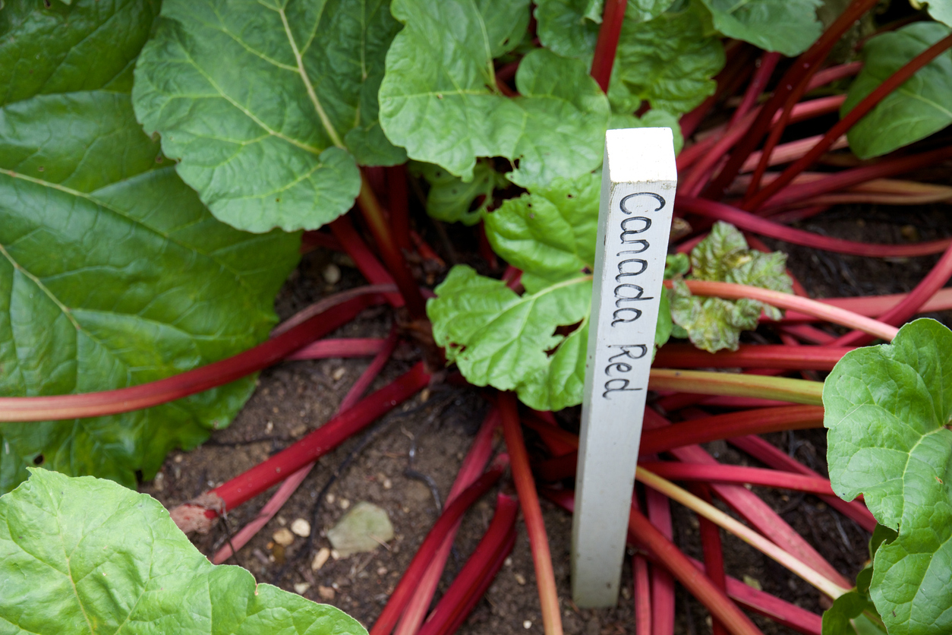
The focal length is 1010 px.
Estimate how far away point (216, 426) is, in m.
0.972
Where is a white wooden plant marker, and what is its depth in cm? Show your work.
Pixel: (618, 352)
Edge pixels: (591, 608), (644, 127)
Apparent size = sqrt((644 - 591)**2 + (608 - 127)**2) = 484 px
True size ~ 31.0 cm
Distance from the camera = focal length * true size / apparent size = 1010 * 31.0 / 484 = 64.7 cm
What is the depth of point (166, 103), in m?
0.831
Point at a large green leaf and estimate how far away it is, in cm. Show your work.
Pixel: (514, 335)
Edge pixels: (428, 301), (583, 364)
Apparent size = sqrt((583 - 428)**2 + (364 - 301)**2) = 167 px
True size ~ 13.5 cm
Distance from the camera = focal length * true size / apparent size = 1010 * 13.5 / 167 = 81.6 cm
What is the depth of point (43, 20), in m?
0.812
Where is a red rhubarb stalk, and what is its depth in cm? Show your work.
Pixel: (298, 453)
Edge pixels: (180, 526), (427, 373)
Apparent size = sqrt((427 - 180)**2 + (526 - 373)**2) = 291 px
True size ~ 26.2 cm
Distance from the camera = focal length * true size / apparent size = 1010 * 26.2 / 291 = 90.9 cm
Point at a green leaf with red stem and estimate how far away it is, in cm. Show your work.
Pixel: (733, 269)
Edge pixels: (695, 345), (750, 250)
Apparent size = sqrt((750 - 695)**2 + (345 - 250)**2) = 110 px
True size ~ 9.0 cm
Distance from the camera = focal length * true size / apparent size = 1010 * 9.0 / 110 = 82.6 cm
